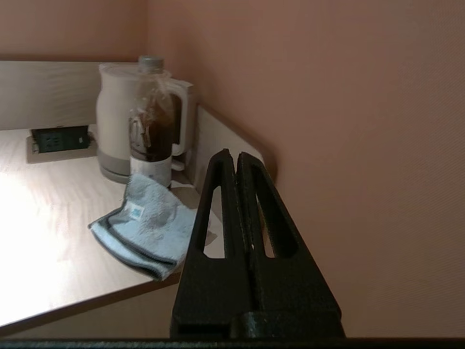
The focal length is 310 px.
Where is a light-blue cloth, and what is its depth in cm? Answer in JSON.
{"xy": [144, 231], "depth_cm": 41.3}
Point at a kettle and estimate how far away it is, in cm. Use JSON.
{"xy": [117, 73], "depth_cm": 50.7}
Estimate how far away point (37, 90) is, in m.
0.69
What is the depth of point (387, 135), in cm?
26.5
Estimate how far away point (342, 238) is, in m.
0.32
